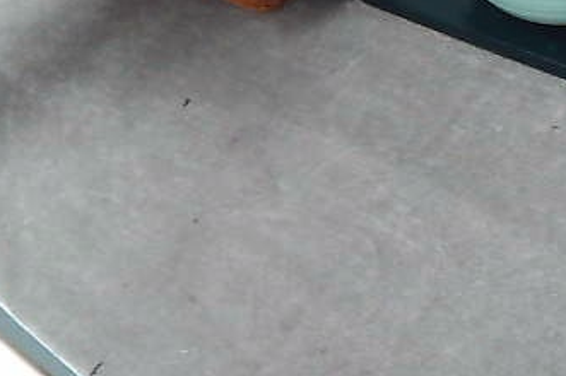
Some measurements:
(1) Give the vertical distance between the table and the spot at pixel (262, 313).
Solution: 0 millimeters
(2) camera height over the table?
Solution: 326 millimeters
